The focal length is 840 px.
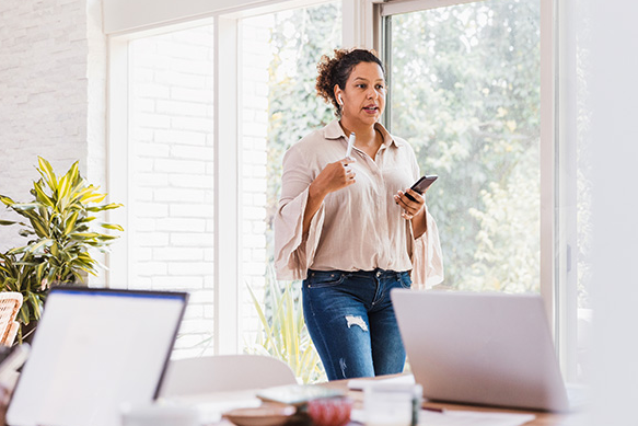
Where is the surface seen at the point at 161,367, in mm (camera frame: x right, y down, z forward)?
(-201, 197, 1066)

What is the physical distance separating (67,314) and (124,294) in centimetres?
11

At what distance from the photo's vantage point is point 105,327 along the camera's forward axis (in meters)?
1.14

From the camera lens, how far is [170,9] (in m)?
4.60

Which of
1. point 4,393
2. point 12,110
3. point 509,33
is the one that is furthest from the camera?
point 12,110

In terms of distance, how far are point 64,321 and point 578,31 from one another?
2382 millimetres

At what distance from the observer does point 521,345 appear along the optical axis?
132 centimetres

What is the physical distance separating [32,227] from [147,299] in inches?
141

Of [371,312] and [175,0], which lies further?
[175,0]

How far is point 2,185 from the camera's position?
5.43 metres

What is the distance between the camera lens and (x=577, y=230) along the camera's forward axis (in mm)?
3027

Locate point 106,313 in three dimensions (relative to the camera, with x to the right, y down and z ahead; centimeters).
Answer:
(-29, 14, 116)

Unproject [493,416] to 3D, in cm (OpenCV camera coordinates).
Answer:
(28, 33, 134)

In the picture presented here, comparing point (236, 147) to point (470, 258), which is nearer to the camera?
point (470, 258)

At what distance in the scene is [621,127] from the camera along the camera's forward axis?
0.57 meters

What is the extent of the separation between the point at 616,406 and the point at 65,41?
4919 millimetres

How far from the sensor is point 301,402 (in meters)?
1.24

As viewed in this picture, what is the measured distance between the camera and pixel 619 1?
58cm

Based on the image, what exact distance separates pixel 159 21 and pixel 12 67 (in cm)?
133

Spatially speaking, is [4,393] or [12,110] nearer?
[4,393]

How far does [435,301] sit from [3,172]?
183 inches

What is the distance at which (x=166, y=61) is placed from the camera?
497 cm

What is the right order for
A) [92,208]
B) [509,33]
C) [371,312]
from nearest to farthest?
[371,312] → [509,33] → [92,208]
